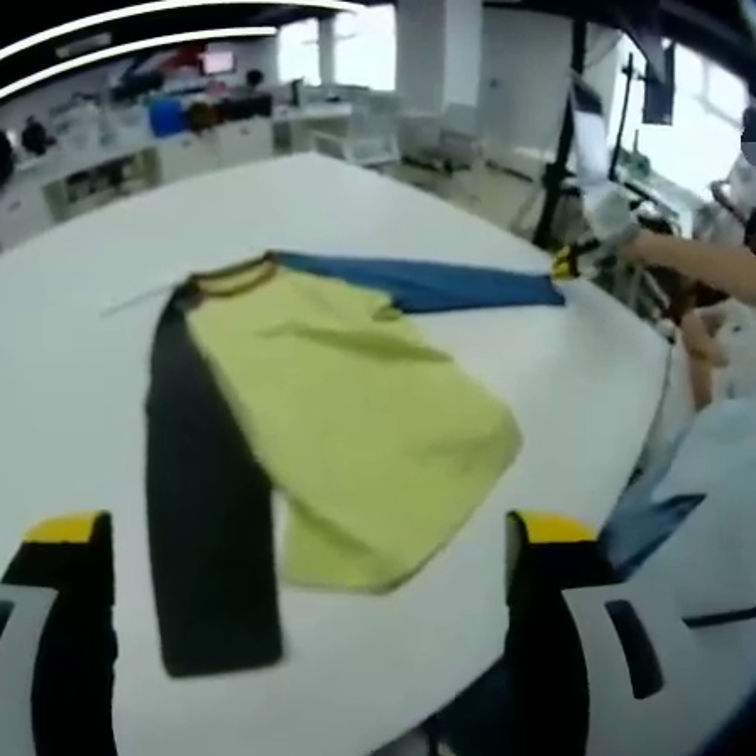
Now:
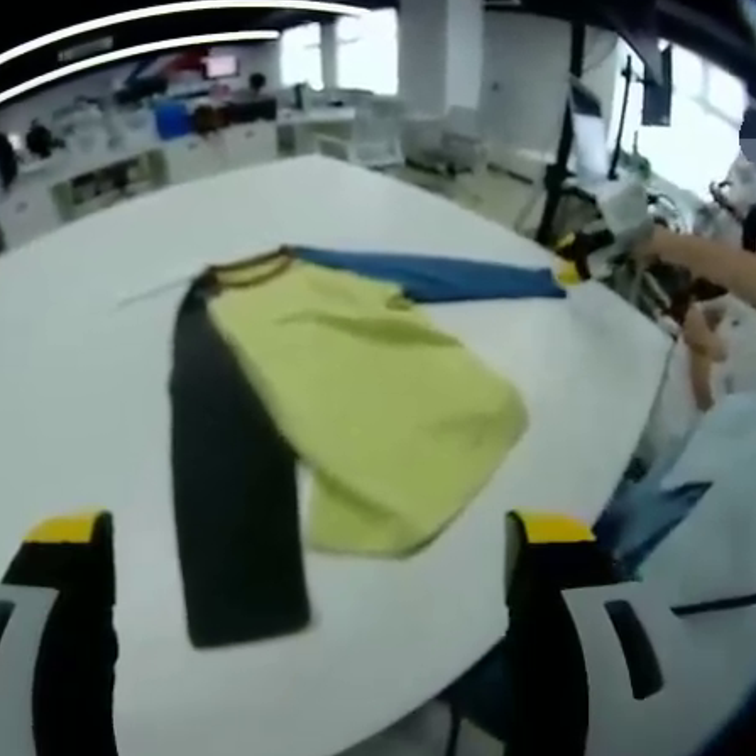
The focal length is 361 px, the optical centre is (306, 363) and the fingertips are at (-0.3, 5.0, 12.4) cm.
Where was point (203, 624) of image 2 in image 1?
[178, 653]
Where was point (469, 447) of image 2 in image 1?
[457, 473]
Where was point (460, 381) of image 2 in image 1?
[450, 400]
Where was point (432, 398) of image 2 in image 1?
[418, 419]
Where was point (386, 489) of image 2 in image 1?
[366, 521]
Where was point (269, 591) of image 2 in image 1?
[244, 620]
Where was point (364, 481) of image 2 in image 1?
[343, 511]
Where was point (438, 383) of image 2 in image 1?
[426, 402]
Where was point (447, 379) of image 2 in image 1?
[435, 398]
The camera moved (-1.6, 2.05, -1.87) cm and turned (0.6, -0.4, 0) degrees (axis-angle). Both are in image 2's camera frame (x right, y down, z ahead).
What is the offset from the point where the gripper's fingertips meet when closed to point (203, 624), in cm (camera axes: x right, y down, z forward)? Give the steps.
Match in image 1: (178, 653)
Lens distortion: too large to triangulate
Depth ≈ 19.4 cm
Right of the camera ≈ -7.1 cm
Down from the camera ≈ 18.1 cm
From the fingertips = (right, down, depth) − fingertips = (-7.1, 18.1, 19.4) − (-0.3, 5.0, 12.4) = (-6.8, 13.1, 7.0) cm
Between the fingers? no
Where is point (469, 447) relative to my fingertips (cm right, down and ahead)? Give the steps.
Match in image 1: (457, 473)
Lens distortion: too large to triangulate
Depth ≈ 28.7 cm
Right of the camera ≈ 14.3 cm
Down from the camera ≈ 7.3 cm
From the fingertips = (right, down, depth) − fingertips = (14.3, 7.3, 28.7) − (-0.3, 5.0, 12.4) = (14.6, 2.3, 16.3) cm
Between the fingers? no
